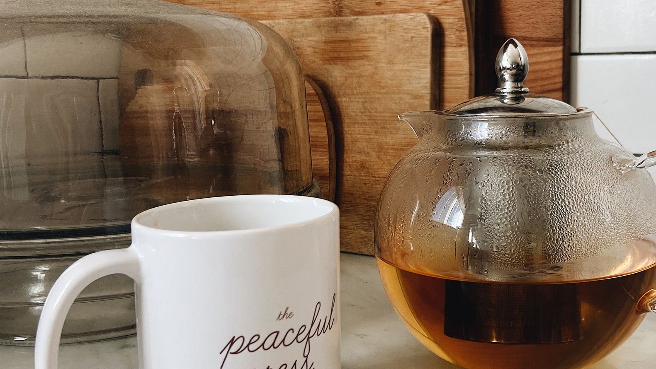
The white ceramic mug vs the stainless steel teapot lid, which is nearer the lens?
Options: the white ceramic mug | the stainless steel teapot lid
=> the white ceramic mug
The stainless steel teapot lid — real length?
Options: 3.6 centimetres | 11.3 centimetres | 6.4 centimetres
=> 6.4 centimetres
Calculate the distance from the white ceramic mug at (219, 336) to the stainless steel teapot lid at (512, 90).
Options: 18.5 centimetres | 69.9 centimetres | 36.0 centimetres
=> 18.5 centimetres
